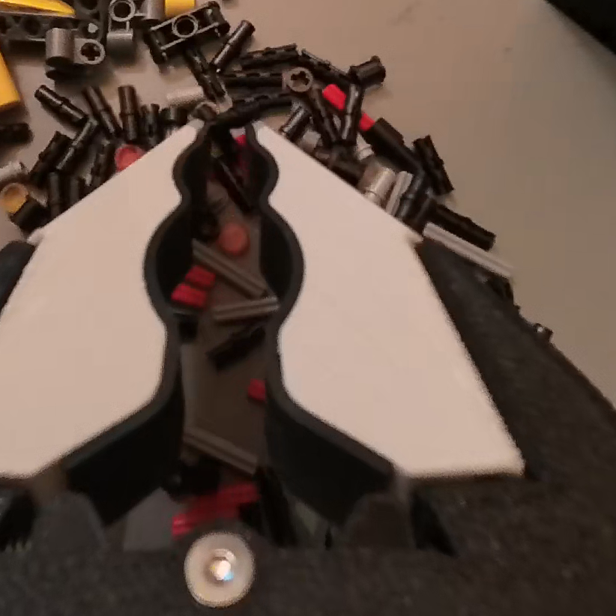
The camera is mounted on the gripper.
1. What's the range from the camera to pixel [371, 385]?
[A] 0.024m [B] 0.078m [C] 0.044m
[B]
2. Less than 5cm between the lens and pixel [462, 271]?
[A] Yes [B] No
[B]
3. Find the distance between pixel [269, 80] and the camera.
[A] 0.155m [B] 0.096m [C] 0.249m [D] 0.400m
[A]
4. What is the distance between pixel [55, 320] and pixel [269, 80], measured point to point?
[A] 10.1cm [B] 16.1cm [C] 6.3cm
[A]
